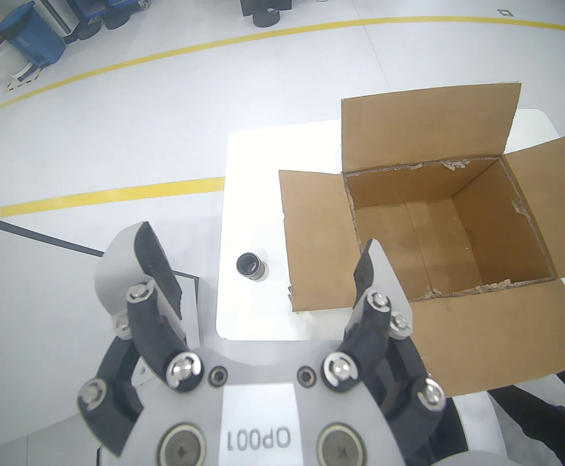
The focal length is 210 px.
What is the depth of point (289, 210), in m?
0.33
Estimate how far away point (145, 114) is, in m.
1.62
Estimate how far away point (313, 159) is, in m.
0.59
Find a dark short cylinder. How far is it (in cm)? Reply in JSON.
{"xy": [250, 266], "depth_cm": 44.4}
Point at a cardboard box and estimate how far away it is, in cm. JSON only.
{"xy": [468, 220], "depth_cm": 45.9}
